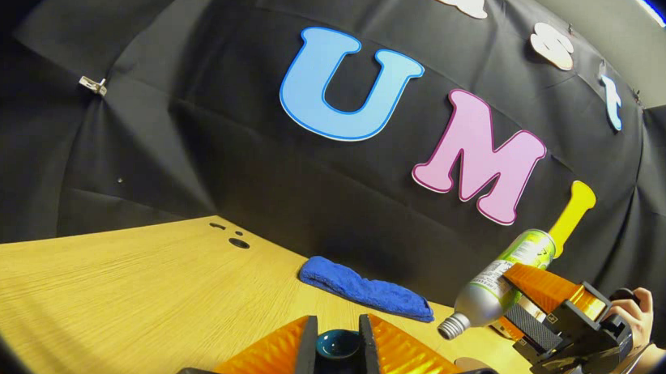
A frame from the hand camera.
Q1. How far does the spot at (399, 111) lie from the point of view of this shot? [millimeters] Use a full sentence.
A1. Along the camera's viewing axis, the spot at (399, 111) is 623 mm out.

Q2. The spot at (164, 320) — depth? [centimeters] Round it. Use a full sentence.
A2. The spot at (164, 320) sits 20 cm from the camera.

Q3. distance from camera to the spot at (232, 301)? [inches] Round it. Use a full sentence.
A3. The spot at (232, 301) has a depth from the camera of 13 in.

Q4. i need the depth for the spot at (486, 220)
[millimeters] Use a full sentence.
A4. From the lens, the spot at (486, 220) is about 606 mm away.

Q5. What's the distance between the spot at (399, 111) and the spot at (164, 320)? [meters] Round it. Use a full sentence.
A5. Between the spot at (399, 111) and the spot at (164, 320), the distance is 0.67 m.

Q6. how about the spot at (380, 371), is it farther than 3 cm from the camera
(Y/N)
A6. Y

